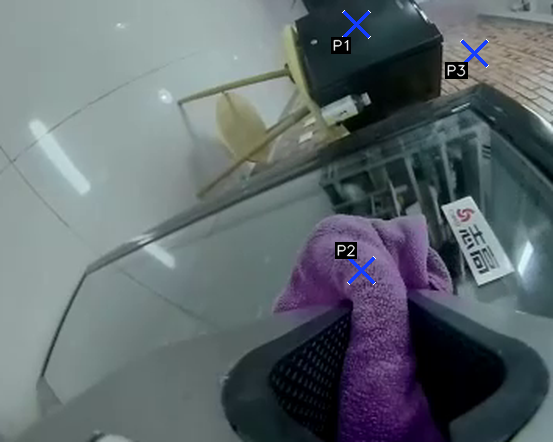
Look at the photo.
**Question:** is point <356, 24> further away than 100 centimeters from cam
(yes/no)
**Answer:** No.

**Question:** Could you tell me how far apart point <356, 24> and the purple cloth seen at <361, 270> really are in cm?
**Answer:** 90.5 centimeters.

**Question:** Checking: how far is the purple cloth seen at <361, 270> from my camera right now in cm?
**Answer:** 10.2 centimeters.

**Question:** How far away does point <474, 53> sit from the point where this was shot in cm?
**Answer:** 89.9 centimeters.

